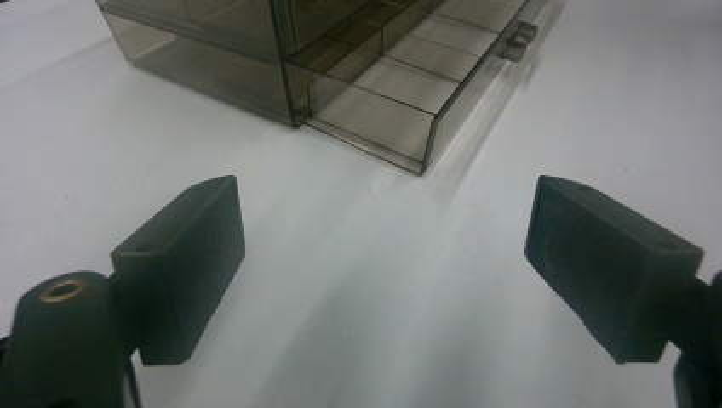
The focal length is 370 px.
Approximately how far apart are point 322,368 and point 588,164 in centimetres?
14.7

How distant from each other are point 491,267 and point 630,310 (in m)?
0.073

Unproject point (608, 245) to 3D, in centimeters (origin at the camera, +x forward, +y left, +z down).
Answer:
(6.5, -4.4, 0.7)

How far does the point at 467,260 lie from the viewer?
136 millimetres

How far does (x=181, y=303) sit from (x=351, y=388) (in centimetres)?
5.9

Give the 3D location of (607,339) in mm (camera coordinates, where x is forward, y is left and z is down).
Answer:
(67, -45, 25)

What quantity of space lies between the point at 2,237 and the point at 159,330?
0.127 metres

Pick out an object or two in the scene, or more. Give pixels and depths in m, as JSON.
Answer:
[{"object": "drawer box", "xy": [366, 77], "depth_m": 0.220}]

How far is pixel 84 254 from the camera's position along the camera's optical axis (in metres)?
0.138

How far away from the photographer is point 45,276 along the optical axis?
0.433 ft

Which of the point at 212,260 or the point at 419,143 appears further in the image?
the point at 419,143

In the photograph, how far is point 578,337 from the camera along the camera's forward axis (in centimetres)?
11.7

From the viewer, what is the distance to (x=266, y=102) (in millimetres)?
182

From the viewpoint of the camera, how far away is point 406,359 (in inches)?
4.43

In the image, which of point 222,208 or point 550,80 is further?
point 550,80

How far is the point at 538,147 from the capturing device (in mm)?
177

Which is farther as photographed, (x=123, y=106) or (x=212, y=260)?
(x=123, y=106)

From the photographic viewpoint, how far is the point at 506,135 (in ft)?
0.602
